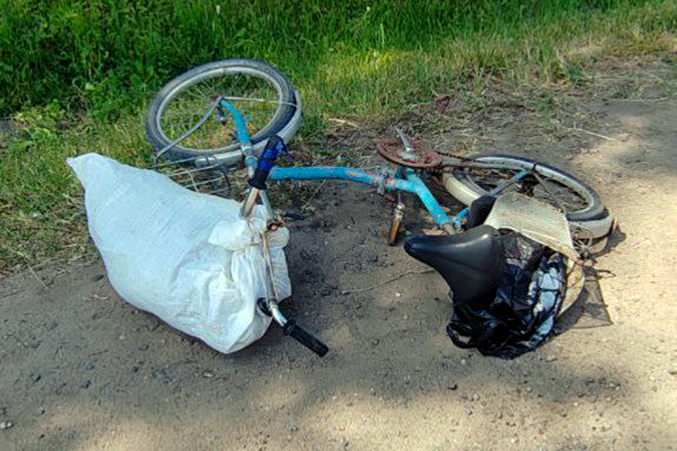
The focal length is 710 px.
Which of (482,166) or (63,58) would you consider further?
(63,58)

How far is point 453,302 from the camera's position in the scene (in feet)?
8.55

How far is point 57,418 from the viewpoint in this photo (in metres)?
2.47

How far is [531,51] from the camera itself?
4.75 m

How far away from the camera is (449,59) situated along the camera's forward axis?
468 cm

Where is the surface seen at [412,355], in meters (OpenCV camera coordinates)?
(0.27, 0.48, 2.62)

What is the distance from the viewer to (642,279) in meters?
2.88

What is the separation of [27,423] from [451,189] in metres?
1.97

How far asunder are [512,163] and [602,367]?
3.68 feet

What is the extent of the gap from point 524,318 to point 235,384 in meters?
1.06

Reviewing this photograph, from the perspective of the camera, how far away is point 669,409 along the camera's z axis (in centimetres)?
234

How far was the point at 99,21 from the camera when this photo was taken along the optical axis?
193 inches

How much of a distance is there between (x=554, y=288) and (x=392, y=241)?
0.77 meters

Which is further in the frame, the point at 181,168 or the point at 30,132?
the point at 30,132

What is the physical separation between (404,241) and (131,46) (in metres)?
2.75

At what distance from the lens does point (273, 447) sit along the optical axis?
2326mm

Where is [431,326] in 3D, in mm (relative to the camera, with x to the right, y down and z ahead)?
(360, 388, 2744)

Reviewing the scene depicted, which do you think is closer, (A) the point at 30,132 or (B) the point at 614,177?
(B) the point at 614,177

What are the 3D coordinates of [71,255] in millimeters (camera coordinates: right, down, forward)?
(-1208, 137, 3230)

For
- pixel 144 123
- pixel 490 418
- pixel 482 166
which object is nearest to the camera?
pixel 490 418

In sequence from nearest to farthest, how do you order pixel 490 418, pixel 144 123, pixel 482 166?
pixel 490 418
pixel 482 166
pixel 144 123

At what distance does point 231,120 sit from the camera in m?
3.89

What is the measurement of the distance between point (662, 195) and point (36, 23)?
4084 millimetres
